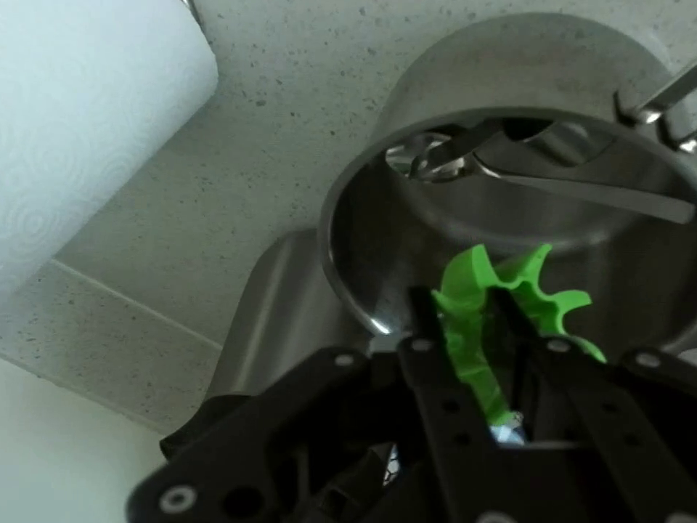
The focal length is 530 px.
Give me the depth of the spot at (645, 91).
[A] 3.4 centimeters
[B] 11.0 centimeters
[C] 6.1 centimeters
[D] 19.8 centimeters
Answer: D
Give me the depth of the spot at (273, 287).
[A] 35.5 centimeters
[B] 18.0 centimeters
Answer: A
Give me the depth of the spot at (500, 27).
[A] 51.8 centimeters
[B] 23.6 centimeters
[C] 113.7 centimeters
Answer: B
